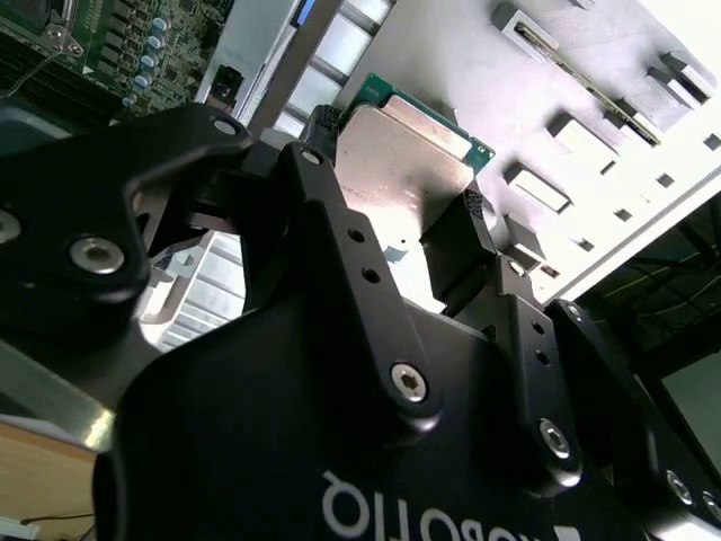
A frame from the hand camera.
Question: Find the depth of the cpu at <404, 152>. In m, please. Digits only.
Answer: 0.146

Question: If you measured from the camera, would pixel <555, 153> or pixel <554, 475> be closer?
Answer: pixel <554, 475>

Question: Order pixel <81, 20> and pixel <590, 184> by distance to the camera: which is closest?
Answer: pixel <81, 20>

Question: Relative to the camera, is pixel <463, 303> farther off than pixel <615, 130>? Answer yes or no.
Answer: no

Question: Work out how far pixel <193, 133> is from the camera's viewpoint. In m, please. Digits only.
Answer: 0.098

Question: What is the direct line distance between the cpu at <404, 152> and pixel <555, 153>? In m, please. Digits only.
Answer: 0.247

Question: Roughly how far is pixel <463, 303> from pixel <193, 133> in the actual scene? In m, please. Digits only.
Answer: 0.085

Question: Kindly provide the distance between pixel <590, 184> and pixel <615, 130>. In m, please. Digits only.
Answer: 0.049

